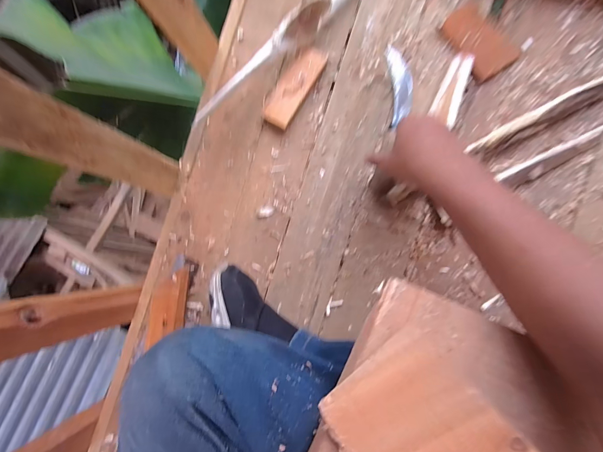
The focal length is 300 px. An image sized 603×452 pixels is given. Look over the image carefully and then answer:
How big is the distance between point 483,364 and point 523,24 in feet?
1.50

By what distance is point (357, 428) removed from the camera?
0.714 ft

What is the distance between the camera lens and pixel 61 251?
145.8 cm

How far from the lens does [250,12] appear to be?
45.9cm

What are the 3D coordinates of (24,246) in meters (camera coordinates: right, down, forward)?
(-1.368, 0.100, 1.494)

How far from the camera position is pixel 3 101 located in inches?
8.92

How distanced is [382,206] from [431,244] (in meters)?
0.09

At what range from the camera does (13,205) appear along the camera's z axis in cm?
57.3

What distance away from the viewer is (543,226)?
0.713 ft

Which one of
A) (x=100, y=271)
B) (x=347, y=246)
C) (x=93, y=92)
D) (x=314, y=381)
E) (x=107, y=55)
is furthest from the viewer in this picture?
(x=100, y=271)

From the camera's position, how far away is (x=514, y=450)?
0.583 ft

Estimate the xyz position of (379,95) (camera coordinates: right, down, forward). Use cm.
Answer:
(11.2, -18.9, 43.7)

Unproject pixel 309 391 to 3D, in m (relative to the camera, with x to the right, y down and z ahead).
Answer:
(0.007, 0.155, 0.282)

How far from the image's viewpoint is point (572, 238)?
0.20 metres

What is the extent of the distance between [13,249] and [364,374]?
1.92 metres

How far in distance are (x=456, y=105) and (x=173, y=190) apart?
0.42m

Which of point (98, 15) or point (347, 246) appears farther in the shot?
point (98, 15)

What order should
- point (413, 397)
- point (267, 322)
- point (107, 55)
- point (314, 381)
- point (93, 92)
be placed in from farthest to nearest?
point (107, 55)
point (93, 92)
point (267, 322)
point (314, 381)
point (413, 397)

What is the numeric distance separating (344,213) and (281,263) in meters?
0.12

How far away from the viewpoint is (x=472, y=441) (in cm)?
18.8

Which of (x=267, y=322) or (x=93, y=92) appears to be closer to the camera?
(x=267, y=322)

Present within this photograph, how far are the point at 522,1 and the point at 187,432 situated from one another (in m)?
0.64

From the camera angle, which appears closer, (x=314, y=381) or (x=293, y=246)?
(x=314, y=381)
